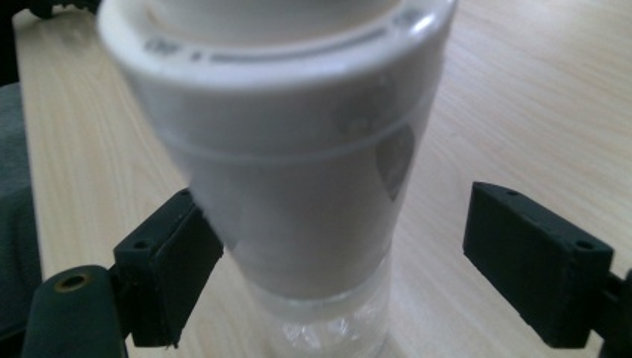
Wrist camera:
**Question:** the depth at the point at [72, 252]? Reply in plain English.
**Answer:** Depth: 0.203 meters.

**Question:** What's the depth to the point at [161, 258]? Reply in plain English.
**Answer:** Estimated at 0.067 meters.

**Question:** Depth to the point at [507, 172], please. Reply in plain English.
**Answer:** 0.214 meters from the camera.

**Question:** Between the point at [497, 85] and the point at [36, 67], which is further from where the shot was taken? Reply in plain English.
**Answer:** I think the point at [36, 67].

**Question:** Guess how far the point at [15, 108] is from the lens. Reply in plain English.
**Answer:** Roughly 1.398 meters from the viewpoint.

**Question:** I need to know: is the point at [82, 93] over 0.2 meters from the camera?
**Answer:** Yes.

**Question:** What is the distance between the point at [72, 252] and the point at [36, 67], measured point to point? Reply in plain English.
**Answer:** The distance is about 0.257 meters.

